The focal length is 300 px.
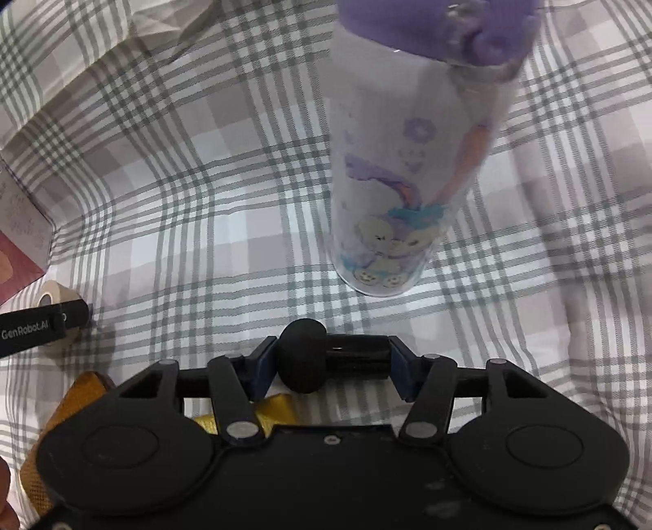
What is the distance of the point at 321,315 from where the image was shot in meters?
0.179

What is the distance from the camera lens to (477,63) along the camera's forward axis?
0.169ft

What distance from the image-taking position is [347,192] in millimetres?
117

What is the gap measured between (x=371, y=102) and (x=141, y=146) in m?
0.190

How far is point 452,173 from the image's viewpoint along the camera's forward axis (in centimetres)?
9.0

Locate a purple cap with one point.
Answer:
(440, 29)

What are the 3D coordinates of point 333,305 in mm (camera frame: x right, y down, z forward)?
(-1, 21, 182)

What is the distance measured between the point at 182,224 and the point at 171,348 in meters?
0.093

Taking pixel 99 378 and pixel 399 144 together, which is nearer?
pixel 399 144

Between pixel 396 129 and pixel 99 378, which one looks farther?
pixel 99 378

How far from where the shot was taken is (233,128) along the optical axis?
0.179m

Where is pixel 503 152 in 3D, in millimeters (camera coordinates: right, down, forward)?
(113, -79, 171)

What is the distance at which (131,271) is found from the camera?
0.624 feet

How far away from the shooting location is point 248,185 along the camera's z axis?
0.214m

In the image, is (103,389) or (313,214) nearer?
(103,389)

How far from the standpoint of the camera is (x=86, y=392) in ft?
0.432

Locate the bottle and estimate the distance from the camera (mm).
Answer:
[390, 183], 98 mm

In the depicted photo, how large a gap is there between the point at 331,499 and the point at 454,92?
89 millimetres
